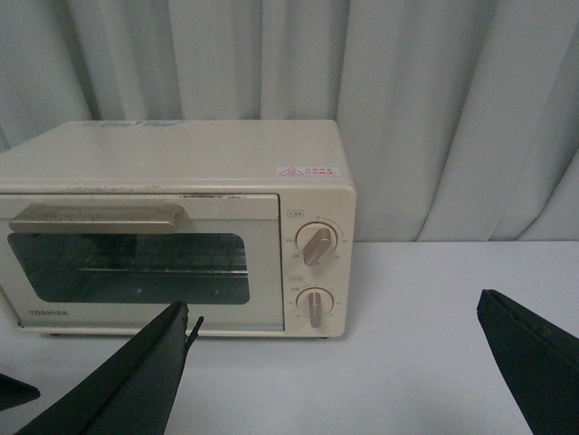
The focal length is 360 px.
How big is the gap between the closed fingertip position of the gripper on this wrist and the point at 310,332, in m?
0.30

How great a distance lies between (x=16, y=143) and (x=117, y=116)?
0.14m

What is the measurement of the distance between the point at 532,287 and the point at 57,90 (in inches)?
26.73

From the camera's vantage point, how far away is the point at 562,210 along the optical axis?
1.788ft

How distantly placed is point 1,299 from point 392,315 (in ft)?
1.43

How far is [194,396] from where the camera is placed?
1.173ft

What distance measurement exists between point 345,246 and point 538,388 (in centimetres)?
24.3

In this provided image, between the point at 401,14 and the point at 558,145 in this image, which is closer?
the point at 401,14

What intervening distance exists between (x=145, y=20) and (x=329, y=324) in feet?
1.32

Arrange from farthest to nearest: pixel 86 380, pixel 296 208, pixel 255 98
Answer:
pixel 255 98, pixel 296 208, pixel 86 380

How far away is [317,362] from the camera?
15.43 inches

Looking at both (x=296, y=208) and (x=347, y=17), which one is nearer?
(x=296, y=208)

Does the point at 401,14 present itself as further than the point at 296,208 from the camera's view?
Yes

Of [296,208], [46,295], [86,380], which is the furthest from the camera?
[46,295]

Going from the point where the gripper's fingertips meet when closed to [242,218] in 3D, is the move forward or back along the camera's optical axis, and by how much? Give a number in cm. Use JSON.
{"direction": "forward", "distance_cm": 20.8}

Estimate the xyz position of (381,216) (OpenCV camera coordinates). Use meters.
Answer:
(0.141, -0.009, 0.558)

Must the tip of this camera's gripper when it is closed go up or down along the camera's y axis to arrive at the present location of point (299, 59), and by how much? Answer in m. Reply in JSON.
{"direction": "up", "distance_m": 0.217}

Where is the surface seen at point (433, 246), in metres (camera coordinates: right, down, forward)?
(0.231, 0.039, 0.577)

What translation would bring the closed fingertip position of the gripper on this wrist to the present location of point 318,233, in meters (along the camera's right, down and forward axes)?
(0.017, -0.013, 0.212)

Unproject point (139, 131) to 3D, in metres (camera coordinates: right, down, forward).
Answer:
(-0.179, -0.107, 0.427)

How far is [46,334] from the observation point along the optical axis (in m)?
0.42

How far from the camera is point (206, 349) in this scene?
1.334ft

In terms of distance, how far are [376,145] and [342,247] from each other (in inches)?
8.61

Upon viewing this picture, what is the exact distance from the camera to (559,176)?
1.697 feet

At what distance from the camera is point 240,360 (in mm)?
395

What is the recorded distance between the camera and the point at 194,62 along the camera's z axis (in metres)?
0.43

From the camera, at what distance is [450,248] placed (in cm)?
57.2
